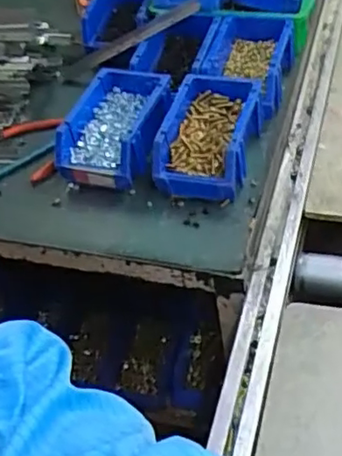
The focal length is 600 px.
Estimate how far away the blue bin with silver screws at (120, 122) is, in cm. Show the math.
Opposite edges: (130, 70), (88, 185)
Physical size ≈ 15.6 cm
Apparent size = √((130 - 88)² + (185 - 70)²) = 122 px
Depth = focal length · physical size / apparent size = 600 · 15.6 / 122 = 76.7 cm
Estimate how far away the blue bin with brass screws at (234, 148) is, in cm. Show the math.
Opposite edges: (207, 76), (208, 201)
Physical size ≈ 15.6 cm
Apparent size = √((208 - 207)² + (201 - 76)²) = 125 px
Depth = focal length · physical size / apparent size = 600 · 15.6 / 125 = 74.9 cm
